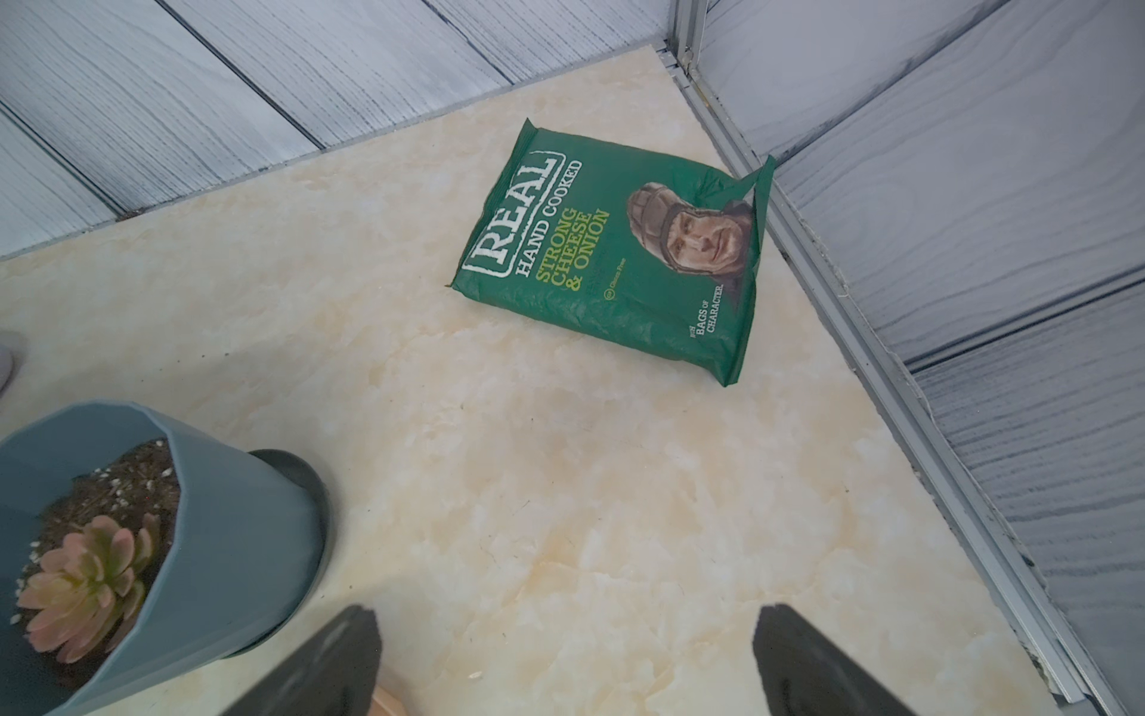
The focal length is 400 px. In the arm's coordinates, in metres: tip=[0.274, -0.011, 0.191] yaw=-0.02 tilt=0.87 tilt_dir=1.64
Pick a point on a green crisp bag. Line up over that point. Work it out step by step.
Green crisp bag: at (614, 244)
Where the gripper would land: (598, 572)
Gap right in the picture ≈ 0.018 m
Gap up in the picture ≈ 0.226 m
Picture right, in the arm's axes = (cos(yaw), sin(yaw)) = (cos(-0.02), sin(-0.02)) = (1.000, -0.020)
Picture up, in the arm's axes = (-sin(yaw), cos(yaw)) = (0.020, 1.000)
Move = gap right * picture right + gap up * picture up = 0.018 * (1.000, -0.020) + 0.226 * (0.020, 1.000) = (0.023, 0.226) m
Target = tip + move = (0.274, -0.011) + (0.023, 0.226) = (0.297, 0.215) m
Distance to move = sqrt(0.023^2 + 0.226^2) = 0.227 m
Already lined up (within 0.02 m)? 0.227 >= 0.02, so no
